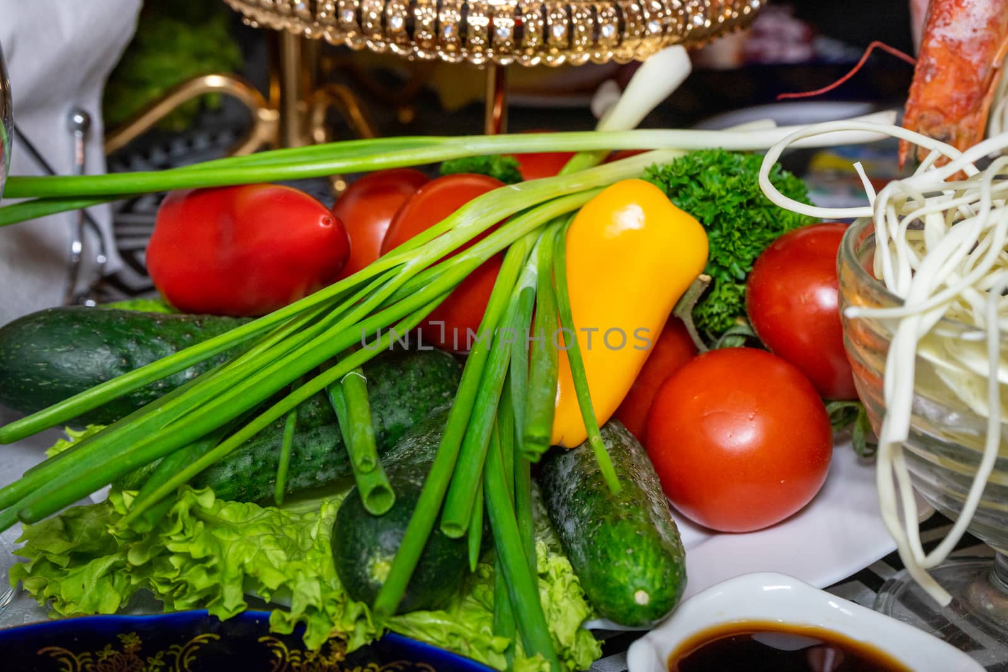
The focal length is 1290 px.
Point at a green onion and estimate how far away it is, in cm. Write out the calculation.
Position in the image: (448, 448)
Edges: (384, 616), (514, 254)
Span in pixels = sqrt((514 - 384)^2 + (616 - 254)^2) = 385 px
True span ≈ 11.4 cm
Depth = focal length * true span / span in pixels = 1290 * 11.4 / 385 = 38.2 cm
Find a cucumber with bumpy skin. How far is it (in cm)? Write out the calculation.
Position in the image: (322, 434)
Edges: (123, 489), (458, 368)
Span in pixels = sqrt((458 - 123)^2 + (489 - 368)^2) = 356 px
True span ≈ 12.3 cm
Depth = focal length * true span / span in pixels = 1290 * 12.3 / 356 = 44.6 cm
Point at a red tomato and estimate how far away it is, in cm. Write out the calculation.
Position in the image: (244, 249)
Edges: (147, 255), (349, 241)
Span in pixels = sqrt((349 - 147)^2 + (255 - 241)^2) = 202 px
True span ≈ 8.0 cm
Depth = focal length * true span / span in pixels = 1290 * 8.0 / 202 = 51.1 cm
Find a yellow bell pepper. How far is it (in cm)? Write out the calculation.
Position in the image: (621, 292)
Edges: (572, 445), (653, 186)
Span in pixels = sqrt((653 - 572)^2 + (445 - 186)^2) = 271 px
True span ≈ 9.8 cm
Depth = focal length * true span / span in pixels = 1290 * 9.8 / 271 = 46.6 cm
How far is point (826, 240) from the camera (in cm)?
48.2
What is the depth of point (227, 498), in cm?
42.5
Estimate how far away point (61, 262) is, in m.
0.59
